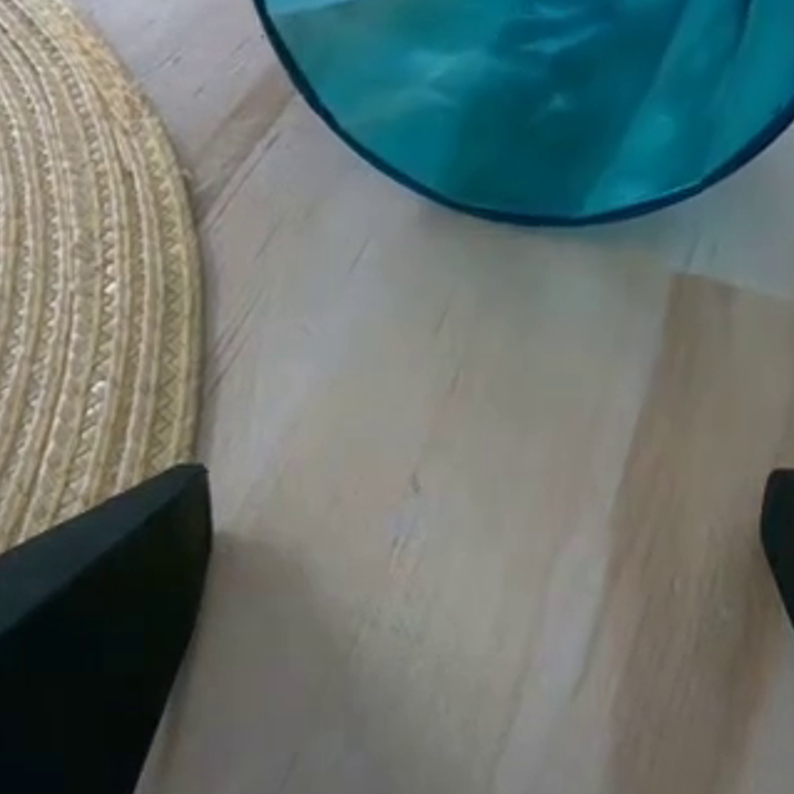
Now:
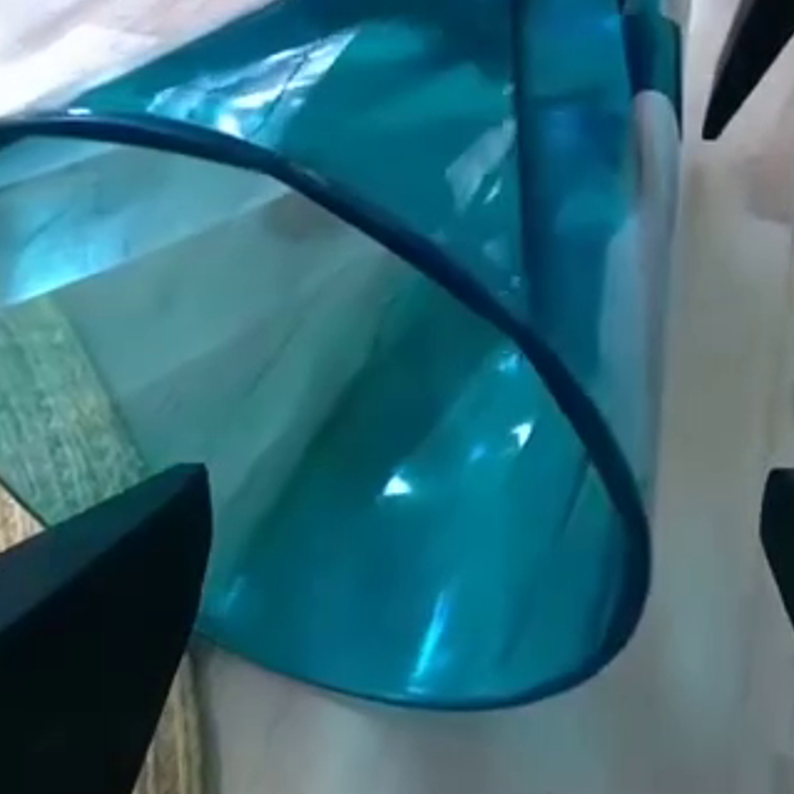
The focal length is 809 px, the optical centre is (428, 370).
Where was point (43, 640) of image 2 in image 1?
on the gripper
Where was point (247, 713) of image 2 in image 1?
[240, 244]
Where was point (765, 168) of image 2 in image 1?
out of view
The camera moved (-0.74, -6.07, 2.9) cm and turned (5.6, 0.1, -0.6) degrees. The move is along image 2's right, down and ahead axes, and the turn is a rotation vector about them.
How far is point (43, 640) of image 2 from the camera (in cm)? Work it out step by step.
Same point in image 1: it moves with the camera, so can't triangulate
Estimated depth ≈ 6.8 cm
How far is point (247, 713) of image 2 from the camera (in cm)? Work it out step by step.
Same point in image 1: (240, 244)
Lens distortion: small
Without the rotation = (240, 244) rotated by (-5.6, -0.1, 0.6) degrees = (241, 322)
Parallax in y = 322 - 713 = -391 px
Pixels from centre = 322 - 370 = -48 px
Depth = (focal length · move down - pixels from centre · move ahead) / parallax = (809 · (-6.07) - (-48) · 2.9) / (-391) = (-4910.63 - (-139.2)) / (-391) = -4771.43 / (-391) = 12.2 cm
